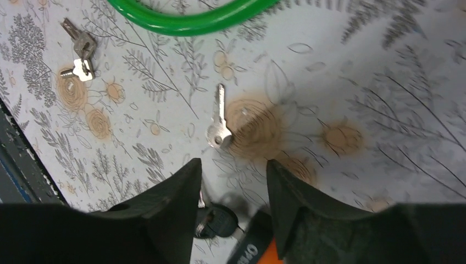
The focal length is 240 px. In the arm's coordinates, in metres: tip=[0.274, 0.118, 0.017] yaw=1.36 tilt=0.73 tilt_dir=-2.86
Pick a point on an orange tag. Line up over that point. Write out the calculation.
Orange tag: at (258, 249)
Going straight down, the gripper lands at: (241, 157)
Offset right in the picture ≈ 0.020 m
Offset up in the picture ≈ -0.050 m
Picture right, in the arm's axes = (cos(yaw), sin(yaw)) = (cos(1.36), sin(1.36)) = (0.209, 0.978)
Picture up, in the arm's axes = (-sin(yaw), cos(yaw)) = (-0.978, 0.209)
Move = offset right · picture right + offset up · picture up = 0.020 · (0.209, 0.978) + (-0.050) · (-0.978, 0.209) = (0.053, 0.009) m
New position = tip + move = (0.274, 0.118) + (0.053, 0.009) = (0.327, 0.127) m
Distance to move = √(0.053² + 0.009²) = 0.054 m
Lined up already (within 0.02 m)? 0.054 ≥ 0.02, so no
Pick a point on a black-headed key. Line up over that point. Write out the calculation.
Black-headed key: at (218, 220)
Going straight down, the gripper lands at: (241, 157)
Offset right in the picture ≈ -0.011 m
Offset up in the picture ≈ -0.041 m
Picture right, in the arm's axes = (cos(yaw), sin(yaw)) = (cos(1.36), sin(1.36)) = (0.209, 0.978)
Picture up, in the arm's axes = (-sin(yaw), cos(yaw)) = (-0.978, 0.209)
Move = offset right · picture right + offset up · picture up = -0.011 · (0.209, 0.978) + (-0.041) · (-0.978, 0.209) = (0.038, -0.019) m
New position = tip + move = (0.274, 0.118) + (0.038, -0.019) = (0.312, 0.099) m
Distance to move = √(0.038² + (-0.019)²) = 0.042 m
Lined up already (within 0.02 m)? 0.042 ≥ 0.02, so no
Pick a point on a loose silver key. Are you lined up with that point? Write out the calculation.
Loose silver key: at (220, 124)
Going straight down, the gripper lands at: (241, 157)
Offset right in the picture ≈ -0.015 m
Offset up in the picture ≈ 0.022 m
Picture right, in the arm's axes = (cos(yaw), sin(yaw)) = (cos(1.36), sin(1.36)) = (0.209, 0.978)
Picture up, in the arm's axes = (-sin(yaw), cos(yaw)) = (-0.978, 0.209)
Move = offset right · picture right + offset up · picture up = -0.015 · (0.209, 0.978) + 0.022 · (-0.978, 0.209) = (-0.025, -0.010) m
New position = tip + move = (0.274, 0.118) + (-0.025, -0.010) = (0.249, 0.108) m
Distance to move = √((-0.025)² + (-0.010)²) = 0.027 m
Lined up (within 0.02 m)? 0.027 ≥ 0.02, so no
